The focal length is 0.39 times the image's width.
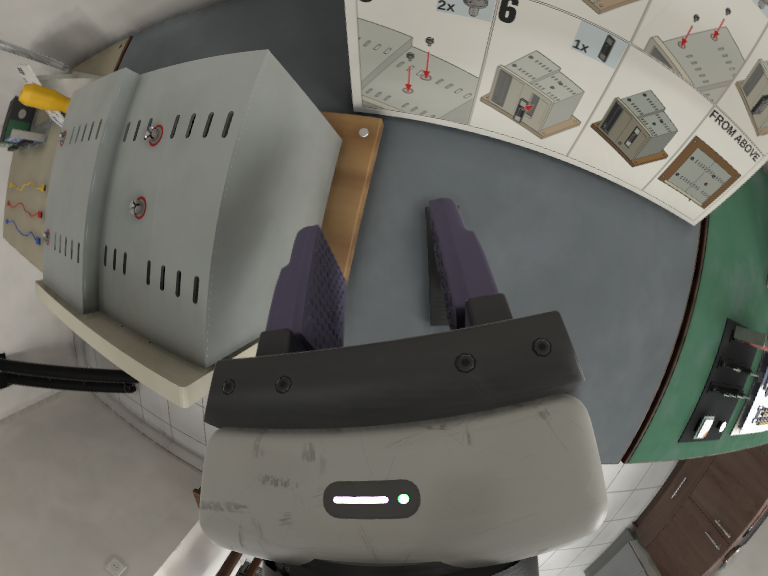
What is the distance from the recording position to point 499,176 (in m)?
0.252

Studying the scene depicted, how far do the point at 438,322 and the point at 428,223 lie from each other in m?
0.091

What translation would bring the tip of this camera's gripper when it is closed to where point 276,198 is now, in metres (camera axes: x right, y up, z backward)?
(-0.064, 0.035, -0.037)

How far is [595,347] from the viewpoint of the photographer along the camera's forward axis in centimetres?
26.1

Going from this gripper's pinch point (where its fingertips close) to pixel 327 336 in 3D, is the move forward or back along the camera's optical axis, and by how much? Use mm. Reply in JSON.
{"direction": "back", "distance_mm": 23}

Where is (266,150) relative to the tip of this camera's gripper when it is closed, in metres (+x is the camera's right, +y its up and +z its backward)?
(-0.062, 0.054, -0.009)

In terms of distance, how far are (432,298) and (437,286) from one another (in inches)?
0.47

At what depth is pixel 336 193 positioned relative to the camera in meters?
0.255

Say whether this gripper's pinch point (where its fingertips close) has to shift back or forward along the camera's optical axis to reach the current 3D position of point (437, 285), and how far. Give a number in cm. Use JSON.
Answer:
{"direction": "forward", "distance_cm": 13.7}

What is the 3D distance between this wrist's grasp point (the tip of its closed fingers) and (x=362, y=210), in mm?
147

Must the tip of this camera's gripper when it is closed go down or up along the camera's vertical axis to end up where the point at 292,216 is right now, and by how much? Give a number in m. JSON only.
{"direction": "up", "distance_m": 0.030}

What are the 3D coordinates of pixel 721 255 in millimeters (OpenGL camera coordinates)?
(463, 45, -217)

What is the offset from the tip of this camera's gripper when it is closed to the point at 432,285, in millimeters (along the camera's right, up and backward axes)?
(44, -17, -137)

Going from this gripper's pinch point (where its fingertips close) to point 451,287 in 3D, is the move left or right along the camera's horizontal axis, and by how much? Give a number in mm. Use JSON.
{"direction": "right", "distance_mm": 20}

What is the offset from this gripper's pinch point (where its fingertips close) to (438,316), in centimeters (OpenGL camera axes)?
(5.1, -4.5, -14.0)

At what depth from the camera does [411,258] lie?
0.273 m

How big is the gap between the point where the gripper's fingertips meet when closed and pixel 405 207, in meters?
0.149

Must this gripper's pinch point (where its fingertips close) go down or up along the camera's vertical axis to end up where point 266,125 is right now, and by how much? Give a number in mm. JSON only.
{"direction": "up", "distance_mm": 65}

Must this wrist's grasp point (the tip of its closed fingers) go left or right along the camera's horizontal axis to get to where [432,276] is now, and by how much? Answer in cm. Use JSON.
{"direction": "right", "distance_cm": 4.4}
